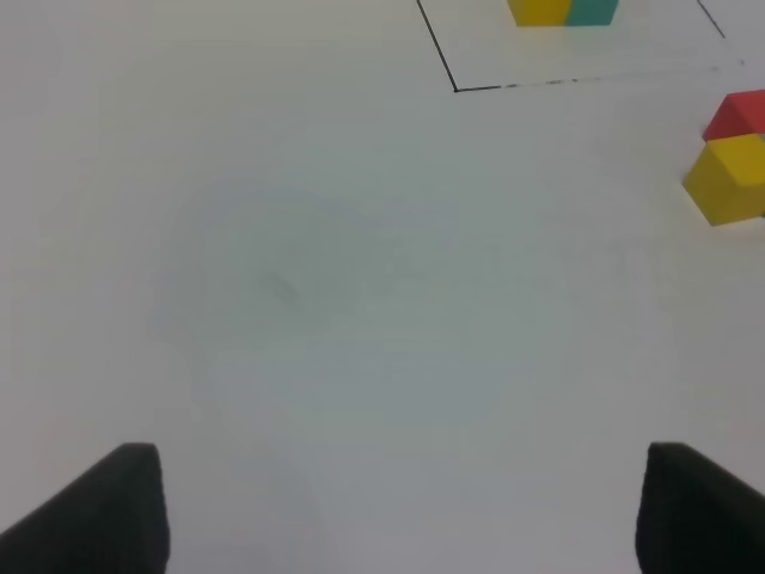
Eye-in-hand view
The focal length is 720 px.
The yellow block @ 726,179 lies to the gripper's right.
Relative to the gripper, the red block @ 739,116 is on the right.
